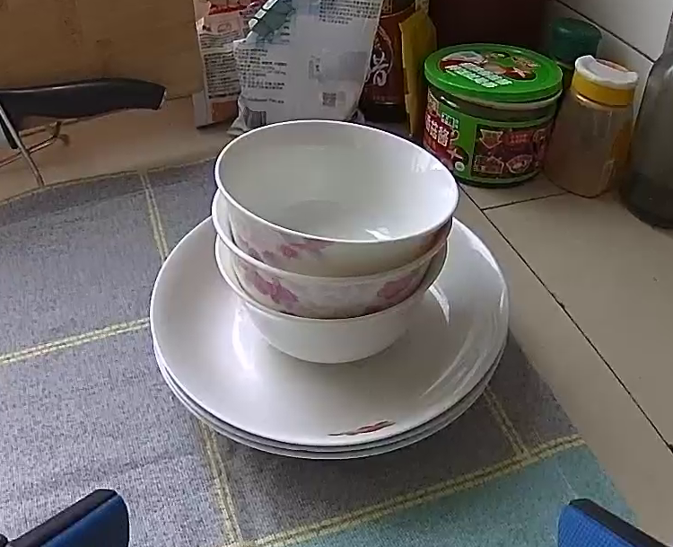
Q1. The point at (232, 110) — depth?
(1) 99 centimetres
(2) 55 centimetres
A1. (2) 55 centimetres

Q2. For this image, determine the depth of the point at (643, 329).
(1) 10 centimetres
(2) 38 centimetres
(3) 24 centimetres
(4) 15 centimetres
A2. (2) 38 centimetres

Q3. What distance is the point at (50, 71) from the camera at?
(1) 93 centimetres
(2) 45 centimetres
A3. (2) 45 centimetres

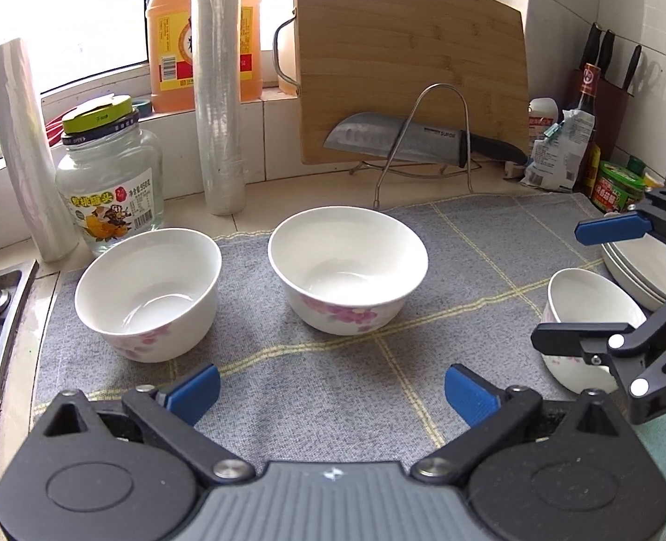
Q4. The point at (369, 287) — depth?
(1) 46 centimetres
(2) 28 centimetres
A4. (2) 28 centimetres

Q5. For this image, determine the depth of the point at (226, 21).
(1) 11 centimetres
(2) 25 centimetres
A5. (2) 25 centimetres

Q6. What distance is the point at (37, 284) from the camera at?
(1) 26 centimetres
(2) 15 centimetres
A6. (1) 26 centimetres

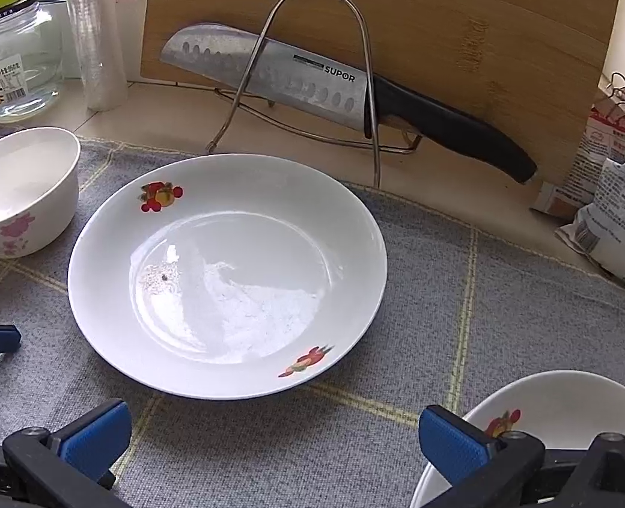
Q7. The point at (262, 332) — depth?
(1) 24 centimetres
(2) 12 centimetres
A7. (1) 24 centimetres

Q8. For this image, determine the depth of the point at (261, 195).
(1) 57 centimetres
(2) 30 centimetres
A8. (2) 30 centimetres

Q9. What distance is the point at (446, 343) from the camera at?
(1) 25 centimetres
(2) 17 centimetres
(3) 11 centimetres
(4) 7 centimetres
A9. (1) 25 centimetres

